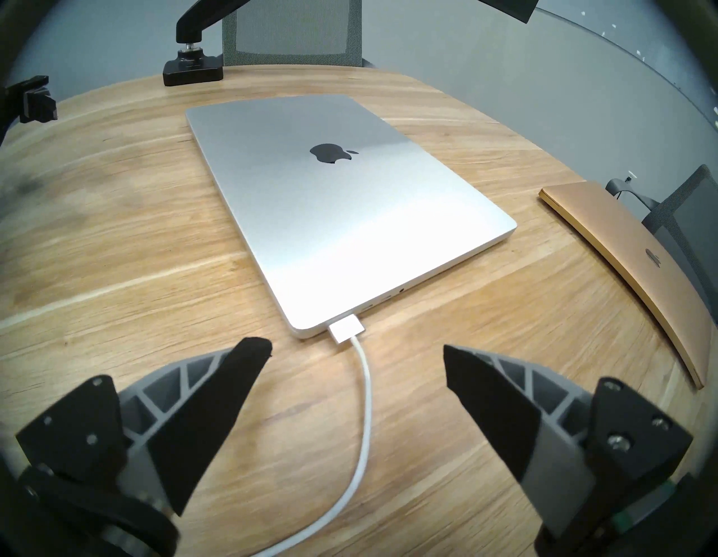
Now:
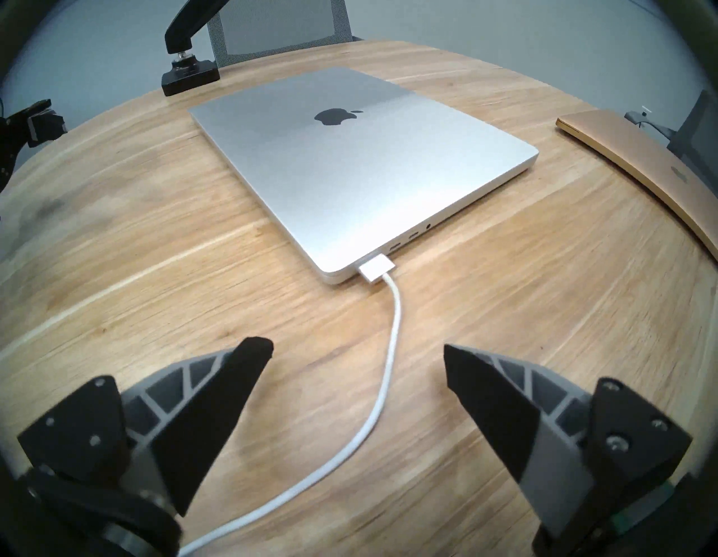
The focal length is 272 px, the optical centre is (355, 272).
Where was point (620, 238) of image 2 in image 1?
[580, 321]
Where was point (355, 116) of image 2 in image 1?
[350, 157]
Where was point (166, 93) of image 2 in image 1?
[166, 83]
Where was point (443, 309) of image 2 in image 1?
[402, 377]
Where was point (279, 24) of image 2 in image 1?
[293, 31]
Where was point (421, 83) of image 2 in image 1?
[419, 128]
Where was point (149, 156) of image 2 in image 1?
[135, 152]
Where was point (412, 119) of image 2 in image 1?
[404, 171]
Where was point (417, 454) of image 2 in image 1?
[357, 517]
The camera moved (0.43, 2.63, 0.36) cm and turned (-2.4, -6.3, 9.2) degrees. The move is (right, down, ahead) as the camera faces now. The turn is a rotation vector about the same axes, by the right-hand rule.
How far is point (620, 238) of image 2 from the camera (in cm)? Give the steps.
Same point in image 1: (580, 321)
Lens distortion: too large to triangulate
Estimated depth ≈ 17.6 cm
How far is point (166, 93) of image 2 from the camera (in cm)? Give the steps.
Same point in image 1: (166, 83)
Lens distortion: too large to triangulate
Estimated depth ≈ 39.1 cm
